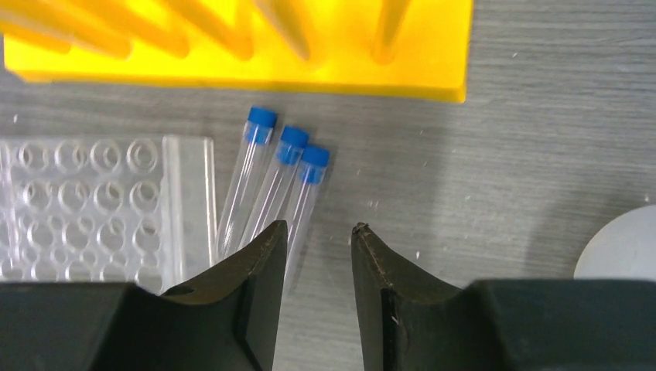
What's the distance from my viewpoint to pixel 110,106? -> About 7.2 in.
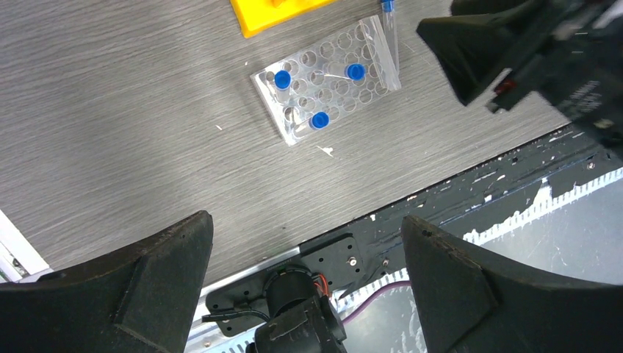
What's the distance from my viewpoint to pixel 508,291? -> About 2.7 in.
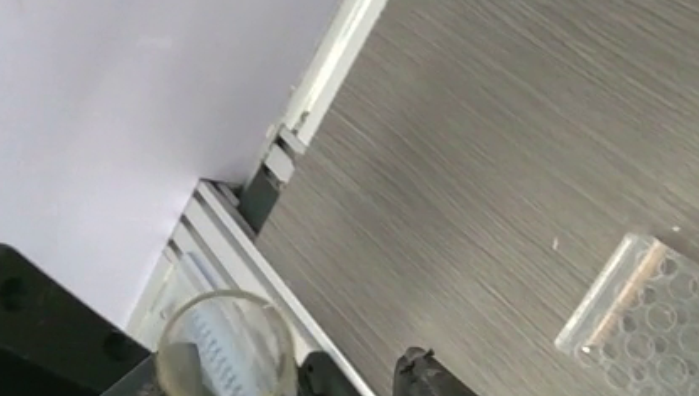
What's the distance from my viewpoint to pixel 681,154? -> About 16.1 in.
